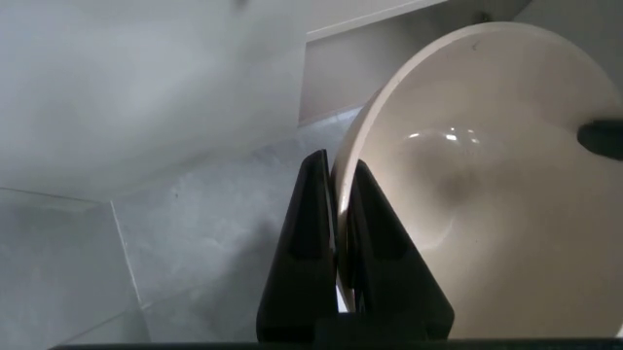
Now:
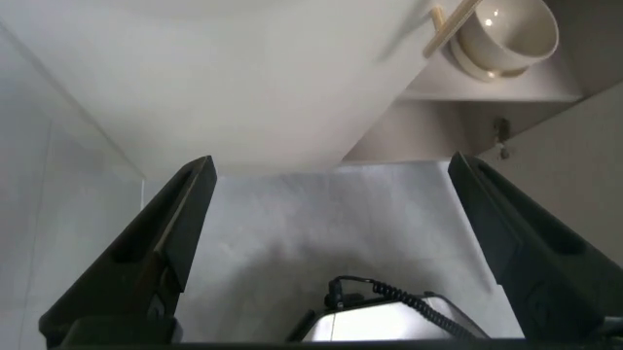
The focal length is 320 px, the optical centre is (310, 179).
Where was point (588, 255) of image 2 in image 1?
on the gripper
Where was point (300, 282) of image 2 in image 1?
hidden
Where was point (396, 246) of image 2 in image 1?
hidden
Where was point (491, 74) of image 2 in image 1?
out of view
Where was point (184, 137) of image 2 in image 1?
[85, 163]
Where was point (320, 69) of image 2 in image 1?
[162, 46]
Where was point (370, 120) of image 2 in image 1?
[293, 74]
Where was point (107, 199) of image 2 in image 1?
[54, 241]
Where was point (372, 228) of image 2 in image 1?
hidden
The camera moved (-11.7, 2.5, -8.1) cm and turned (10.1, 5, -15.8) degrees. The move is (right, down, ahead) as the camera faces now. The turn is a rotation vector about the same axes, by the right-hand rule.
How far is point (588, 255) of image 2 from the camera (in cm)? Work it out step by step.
Match in image 1: it moves with the camera, so can't triangulate
Estimated depth ≈ 7.7 cm
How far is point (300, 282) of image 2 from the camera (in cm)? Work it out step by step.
Match in image 1: hidden, so can't triangulate
Estimated depth ≈ 70.6 cm
